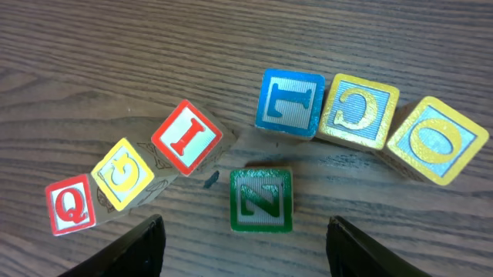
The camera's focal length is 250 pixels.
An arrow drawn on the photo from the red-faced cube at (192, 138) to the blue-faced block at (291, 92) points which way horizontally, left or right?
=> Right.
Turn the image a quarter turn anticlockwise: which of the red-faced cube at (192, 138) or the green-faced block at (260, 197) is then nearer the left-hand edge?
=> The red-faced cube.
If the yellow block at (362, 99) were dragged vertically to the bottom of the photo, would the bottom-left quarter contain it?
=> No.
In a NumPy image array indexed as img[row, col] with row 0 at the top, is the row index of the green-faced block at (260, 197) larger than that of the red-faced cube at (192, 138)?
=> Yes.
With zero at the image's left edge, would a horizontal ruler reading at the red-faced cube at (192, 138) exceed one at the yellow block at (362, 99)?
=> No.
